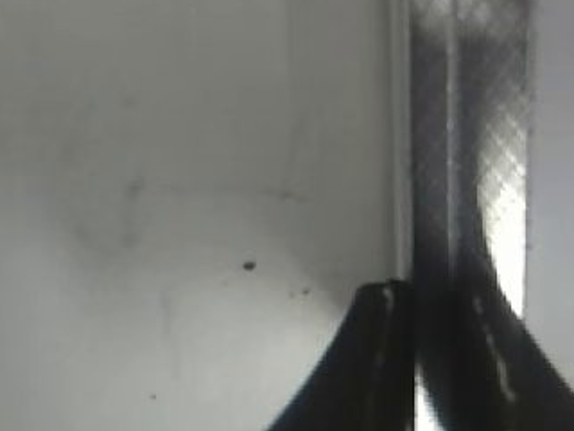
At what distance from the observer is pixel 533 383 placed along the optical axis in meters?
0.090

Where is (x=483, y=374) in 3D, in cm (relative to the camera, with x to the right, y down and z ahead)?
(2.0, 1.7, 9.2)

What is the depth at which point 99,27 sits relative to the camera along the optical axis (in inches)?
4.49

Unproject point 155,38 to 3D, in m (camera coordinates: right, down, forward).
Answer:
(-0.017, -0.023, 0.114)

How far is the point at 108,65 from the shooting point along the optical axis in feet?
0.380

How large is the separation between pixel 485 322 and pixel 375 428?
0.023 m

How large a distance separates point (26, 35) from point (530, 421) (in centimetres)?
8.1

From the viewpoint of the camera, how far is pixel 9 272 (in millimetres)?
134

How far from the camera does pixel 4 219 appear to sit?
131mm

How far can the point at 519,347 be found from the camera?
0.098 metres

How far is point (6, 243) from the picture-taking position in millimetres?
132

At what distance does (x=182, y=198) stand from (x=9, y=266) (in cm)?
2.6

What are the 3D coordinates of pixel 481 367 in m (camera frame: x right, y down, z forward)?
(0.021, 0.016, 0.094)

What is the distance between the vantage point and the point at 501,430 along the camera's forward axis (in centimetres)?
8.3

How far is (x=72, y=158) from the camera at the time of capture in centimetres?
12.8
